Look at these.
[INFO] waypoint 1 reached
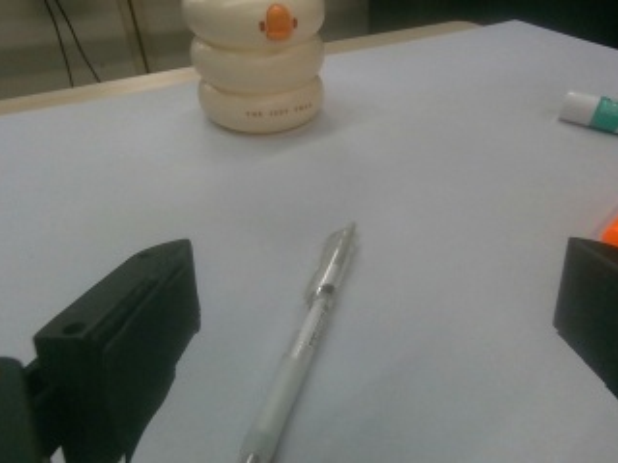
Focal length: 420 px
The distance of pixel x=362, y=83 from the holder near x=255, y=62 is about 0.153 metres.
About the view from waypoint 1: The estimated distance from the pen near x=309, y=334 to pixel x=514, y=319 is 0.098 metres.
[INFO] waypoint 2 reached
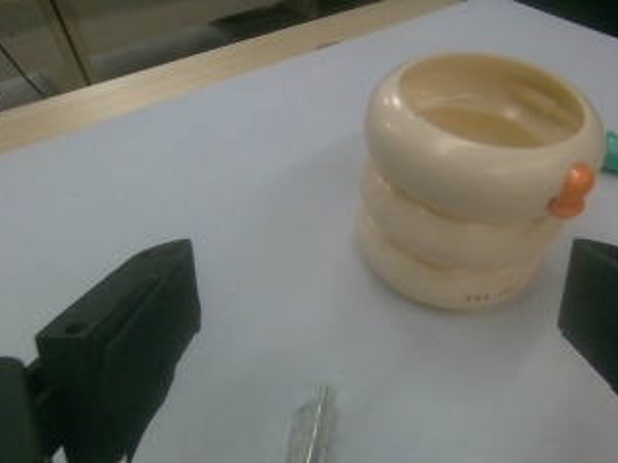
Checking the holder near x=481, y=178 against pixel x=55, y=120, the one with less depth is the holder near x=481, y=178.
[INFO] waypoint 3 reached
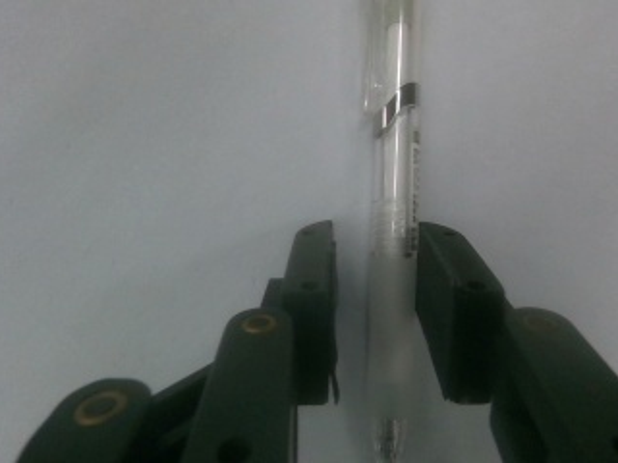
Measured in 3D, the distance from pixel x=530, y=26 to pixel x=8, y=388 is 0.169 metres.
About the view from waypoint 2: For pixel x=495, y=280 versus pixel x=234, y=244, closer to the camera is pixel x=495, y=280.
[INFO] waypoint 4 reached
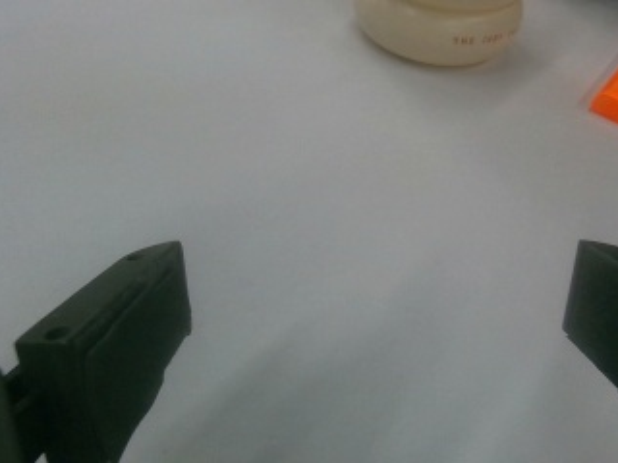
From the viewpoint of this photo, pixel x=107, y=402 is 0.062 metres away.
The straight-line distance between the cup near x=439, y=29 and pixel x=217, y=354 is 0.197 metres.
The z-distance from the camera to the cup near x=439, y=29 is 0.220 metres.
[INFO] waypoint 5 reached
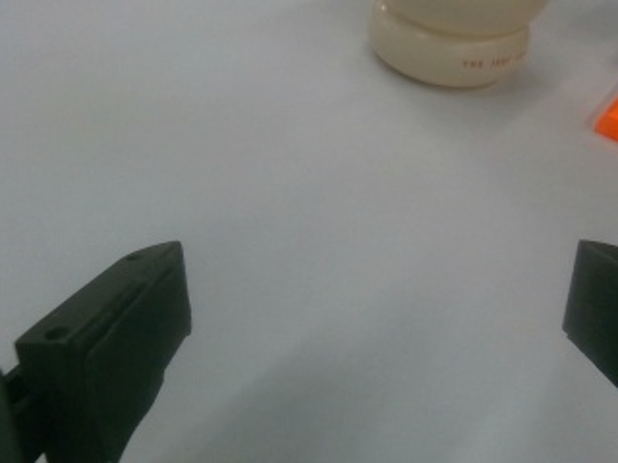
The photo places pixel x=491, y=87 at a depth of 0.256 metres.
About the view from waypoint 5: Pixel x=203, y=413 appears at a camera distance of 0.132 metres.
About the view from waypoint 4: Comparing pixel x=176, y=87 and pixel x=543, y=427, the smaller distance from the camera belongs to pixel x=543, y=427.
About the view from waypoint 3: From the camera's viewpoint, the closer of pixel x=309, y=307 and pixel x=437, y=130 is pixel x=309, y=307.
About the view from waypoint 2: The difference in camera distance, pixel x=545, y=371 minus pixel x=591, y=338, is 0.111 metres.
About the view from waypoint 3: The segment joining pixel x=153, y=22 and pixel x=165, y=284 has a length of 0.070 metres.
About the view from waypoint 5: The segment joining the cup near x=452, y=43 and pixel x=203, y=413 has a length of 0.218 metres.
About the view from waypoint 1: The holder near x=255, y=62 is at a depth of 0.295 metres.
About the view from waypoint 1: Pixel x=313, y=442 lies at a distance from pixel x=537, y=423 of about 0.087 metres.
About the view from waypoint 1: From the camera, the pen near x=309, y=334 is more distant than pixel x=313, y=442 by 0.032 metres.
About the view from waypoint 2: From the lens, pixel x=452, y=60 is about 0.201 metres away.
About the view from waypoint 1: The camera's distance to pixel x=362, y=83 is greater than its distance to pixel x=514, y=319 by 0.221 metres.
